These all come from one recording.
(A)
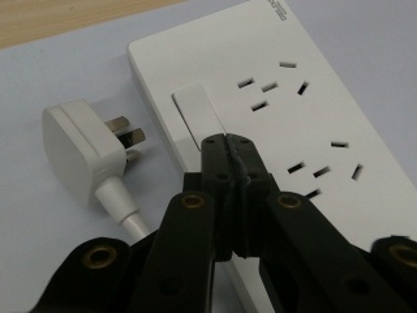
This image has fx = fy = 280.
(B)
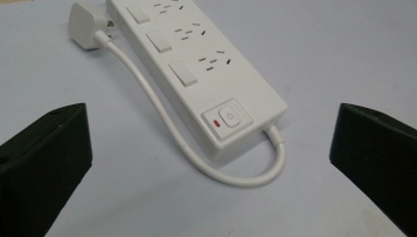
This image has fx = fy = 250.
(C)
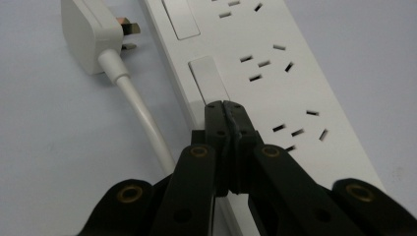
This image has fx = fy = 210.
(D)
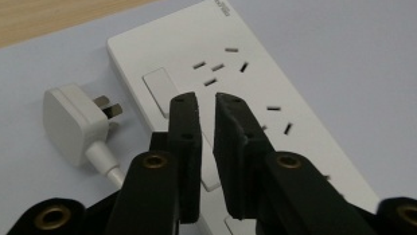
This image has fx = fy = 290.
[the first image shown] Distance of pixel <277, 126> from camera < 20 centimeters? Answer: yes
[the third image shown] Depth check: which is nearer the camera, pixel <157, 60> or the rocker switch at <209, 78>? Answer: The rocker switch at <209, 78> is closer to the camera.
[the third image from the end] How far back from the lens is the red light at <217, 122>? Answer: 21.0 centimeters from the camera.
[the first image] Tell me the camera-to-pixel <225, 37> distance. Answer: 13.6 centimeters or so.
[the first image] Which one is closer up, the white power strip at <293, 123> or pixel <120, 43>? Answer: The closer one is the white power strip at <293, 123>.
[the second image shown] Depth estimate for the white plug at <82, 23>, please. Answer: Approximately 23.2 centimeters.
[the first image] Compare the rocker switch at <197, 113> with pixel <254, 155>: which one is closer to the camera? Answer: Pixel <254, 155> is the nearer one.
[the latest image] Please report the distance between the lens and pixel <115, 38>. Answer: It's about 17.0 centimeters away.
